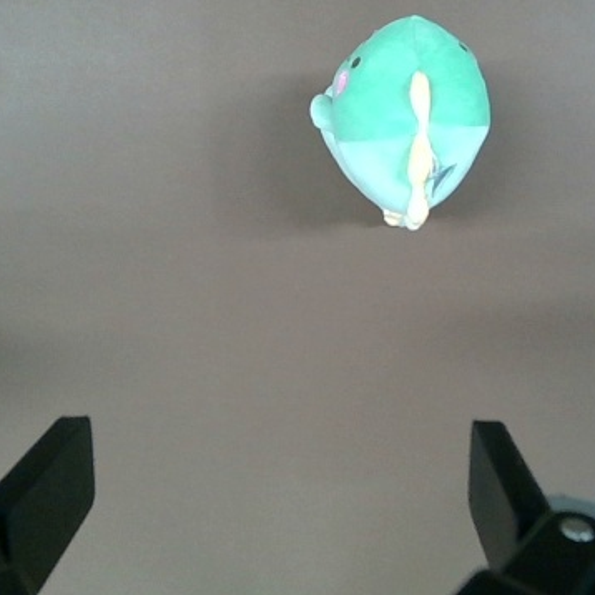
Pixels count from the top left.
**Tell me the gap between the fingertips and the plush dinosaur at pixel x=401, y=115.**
10.2 inches

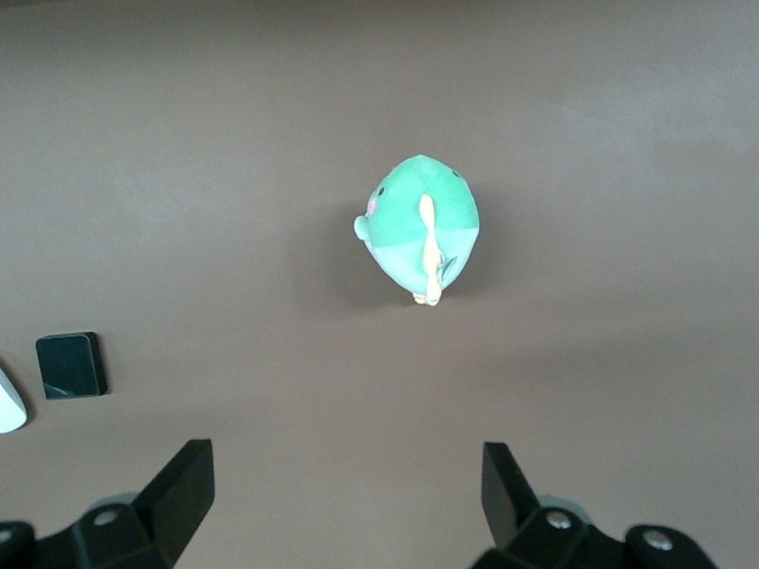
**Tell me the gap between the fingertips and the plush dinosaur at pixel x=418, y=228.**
10.2 inches

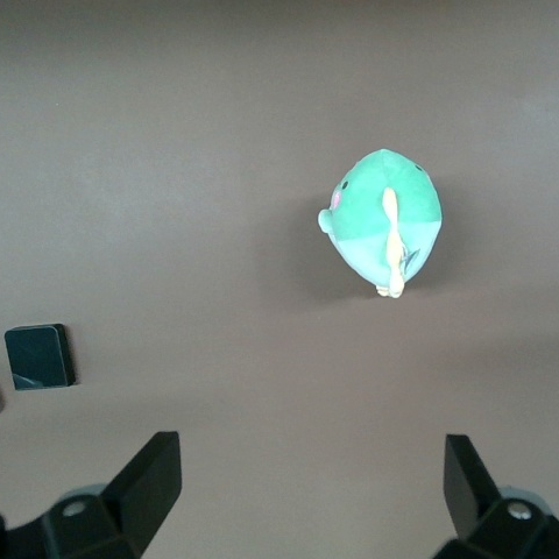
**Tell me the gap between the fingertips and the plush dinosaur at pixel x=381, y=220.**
10.2 inches

